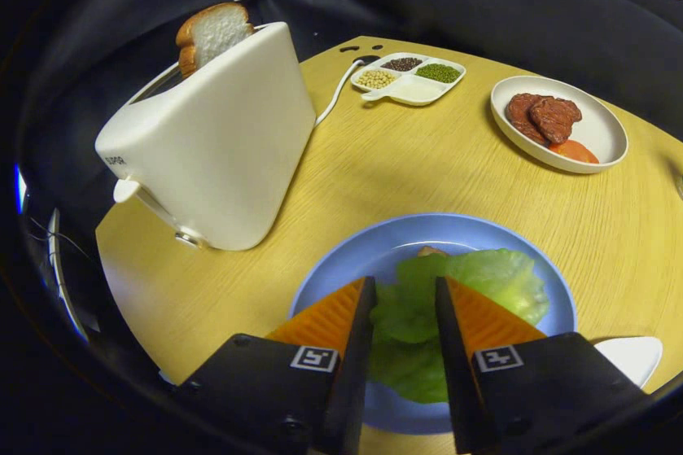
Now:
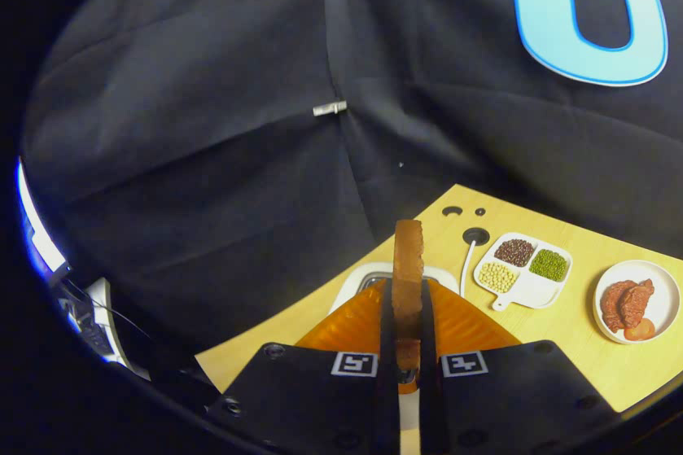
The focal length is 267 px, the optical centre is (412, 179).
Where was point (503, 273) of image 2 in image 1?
[382, 76]
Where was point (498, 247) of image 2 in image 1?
[385, 62]
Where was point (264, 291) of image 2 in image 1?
hidden
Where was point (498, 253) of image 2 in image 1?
[383, 65]
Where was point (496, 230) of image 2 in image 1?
[387, 54]
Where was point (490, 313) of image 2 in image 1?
[363, 108]
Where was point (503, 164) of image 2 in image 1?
[402, 12]
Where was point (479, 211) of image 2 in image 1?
[376, 47]
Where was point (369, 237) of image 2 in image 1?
hidden
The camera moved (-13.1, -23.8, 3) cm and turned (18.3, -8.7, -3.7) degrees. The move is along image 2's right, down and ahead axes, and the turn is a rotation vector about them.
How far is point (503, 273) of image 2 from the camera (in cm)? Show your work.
Match in image 1: (382, 76)
Lens distortion: too large to triangulate
Depth by eye ~ 41.1 cm
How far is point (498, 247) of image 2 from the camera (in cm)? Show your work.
Match in image 1: (385, 62)
Lens distortion: too large to triangulate
Depth by eye ~ 47.2 cm
